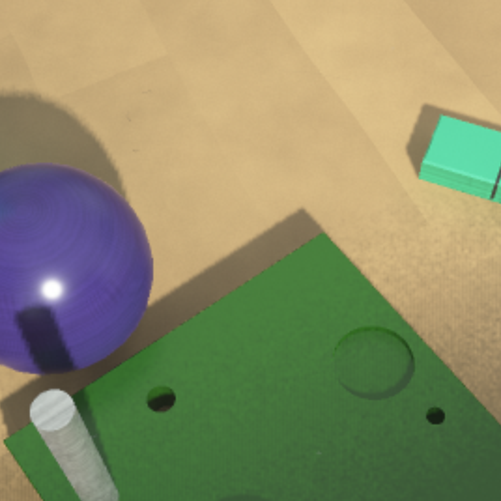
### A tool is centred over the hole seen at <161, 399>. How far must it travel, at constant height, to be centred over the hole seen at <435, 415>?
3.4 in

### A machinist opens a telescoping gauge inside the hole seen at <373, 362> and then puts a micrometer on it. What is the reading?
1.0 in

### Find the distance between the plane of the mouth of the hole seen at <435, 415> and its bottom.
0.3 in

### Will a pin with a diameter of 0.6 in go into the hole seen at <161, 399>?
nope

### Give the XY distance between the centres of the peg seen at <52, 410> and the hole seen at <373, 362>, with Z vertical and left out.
3.7 in

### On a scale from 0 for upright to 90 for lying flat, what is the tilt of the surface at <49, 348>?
13°

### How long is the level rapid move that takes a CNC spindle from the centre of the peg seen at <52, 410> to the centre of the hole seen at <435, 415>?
4.2 in

